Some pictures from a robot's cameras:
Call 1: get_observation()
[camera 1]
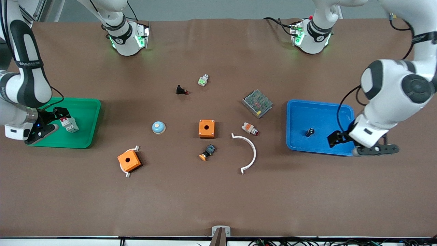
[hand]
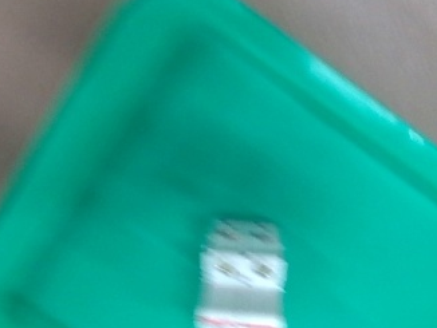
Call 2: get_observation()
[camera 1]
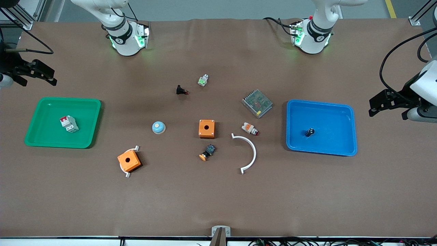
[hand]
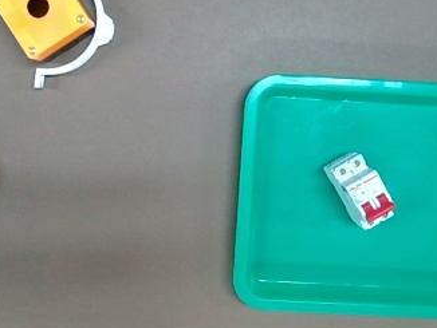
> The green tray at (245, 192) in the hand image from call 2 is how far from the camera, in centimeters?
57.0 cm.
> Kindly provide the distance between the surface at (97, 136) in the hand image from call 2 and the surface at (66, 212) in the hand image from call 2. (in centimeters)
9.4 cm.
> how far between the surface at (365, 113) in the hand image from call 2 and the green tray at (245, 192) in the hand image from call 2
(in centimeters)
16.2 cm.
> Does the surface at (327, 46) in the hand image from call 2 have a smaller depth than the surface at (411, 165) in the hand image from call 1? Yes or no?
No.
